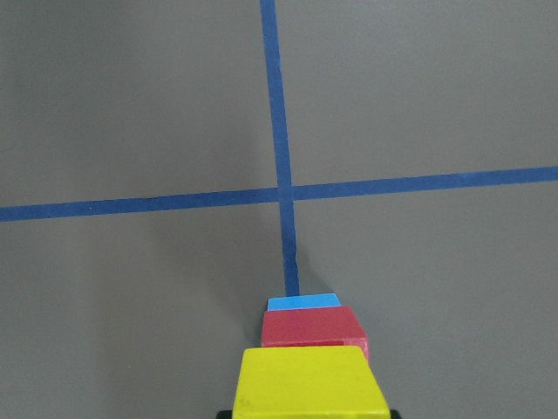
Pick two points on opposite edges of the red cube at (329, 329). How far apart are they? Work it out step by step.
True size ≈ 5.8 cm
Edges: (263, 321), (366, 334)
Apparent size = √((366 - 263)² + (334 - 321)²) = 104 px
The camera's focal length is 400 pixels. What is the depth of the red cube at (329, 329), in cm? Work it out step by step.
Distance from the camera = focal length × true size / apparent size = 400 × 5.8 / 104 = 22.3 cm
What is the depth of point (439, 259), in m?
0.285
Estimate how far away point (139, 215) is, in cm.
28.4
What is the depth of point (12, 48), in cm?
27.4
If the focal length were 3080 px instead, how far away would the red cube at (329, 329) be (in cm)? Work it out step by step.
Distance from the camera = focal length × true size / apparent size = 3080 × 5.8 / 104 = 171.8 cm
